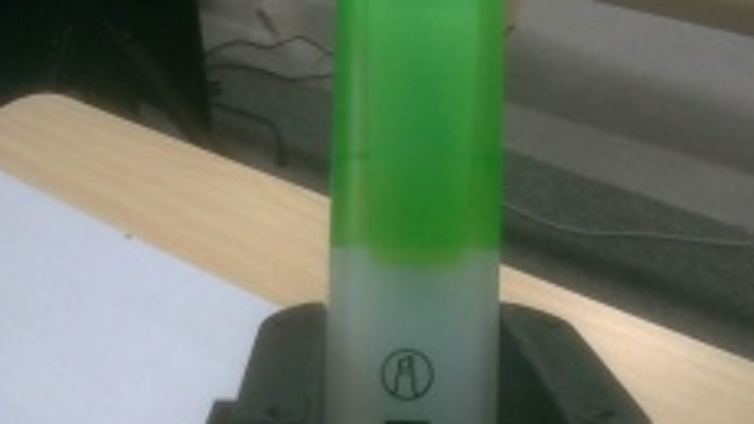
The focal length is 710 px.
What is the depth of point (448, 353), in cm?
8.8
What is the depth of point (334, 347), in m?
0.09
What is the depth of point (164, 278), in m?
0.32
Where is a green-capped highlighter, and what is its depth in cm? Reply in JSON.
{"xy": [419, 37], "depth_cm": 8.7}
